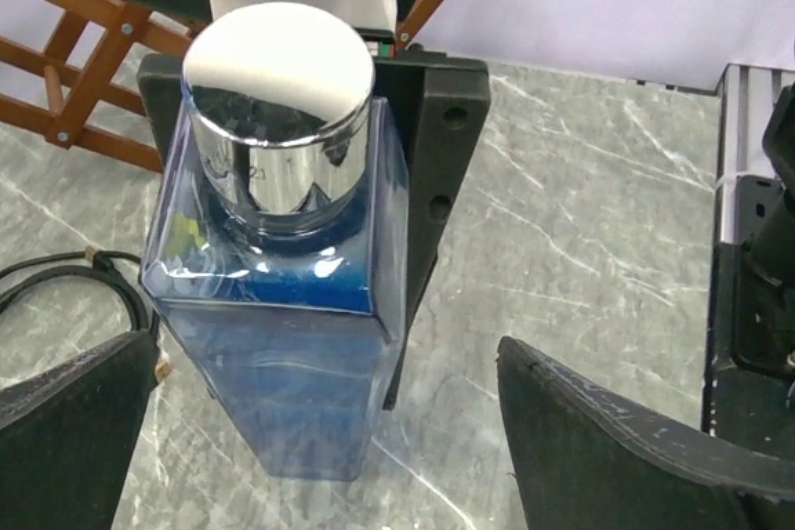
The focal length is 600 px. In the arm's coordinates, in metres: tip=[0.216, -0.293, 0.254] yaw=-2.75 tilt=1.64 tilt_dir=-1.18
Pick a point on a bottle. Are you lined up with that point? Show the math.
Bottle: at (278, 238)
Spot straight below the gripper: (323, 349)
Gap right in the picture ≈ -0.007 m
Gap up in the picture ≈ 0.008 m
Picture right, in the arm's axes = (cos(yaw), sin(yaw)) = (cos(-2.75), sin(-2.75)) = (-0.924, -0.382)
Picture up, in the arm's axes = (-sin(yaw), cos(yaw)) = (0.382, -0.924)
Move = gap right × picture right + gap up × picture up = -0.007 × (-0.924, -0.382) + 0.008 × (0.382, -0.924) = (0.010, -0.005) m
Goal = tip + move = (0.216, -0.293) + (0.010, -0.005) = (0.226, -0.298) m
Distance to move = √(0.010² + (-0.005)²) = 0.011 m
Lined up (within 0.02 m)? 0.011 < 0.02, so yes
